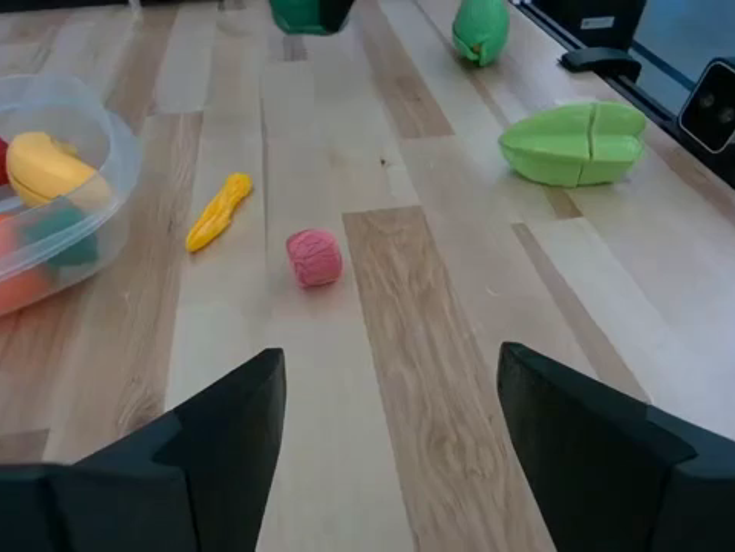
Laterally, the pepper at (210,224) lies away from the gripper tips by 0.084 m to the left.
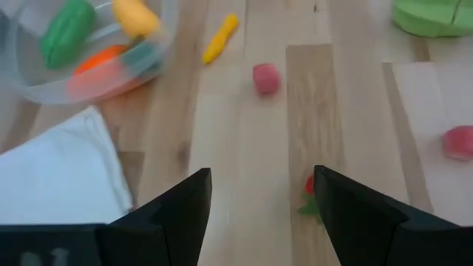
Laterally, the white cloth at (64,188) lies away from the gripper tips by 0.170 m to the left.
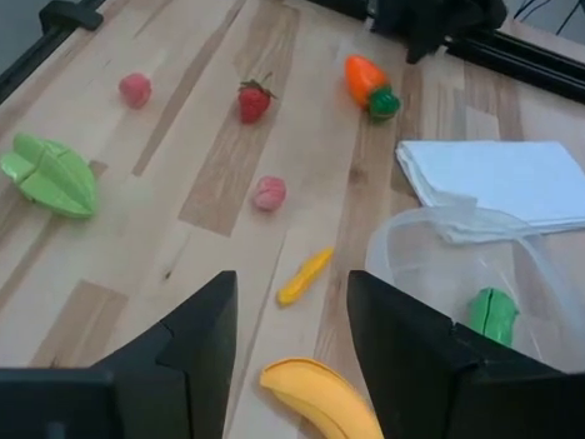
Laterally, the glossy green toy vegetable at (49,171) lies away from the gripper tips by 0.157 m to the left.
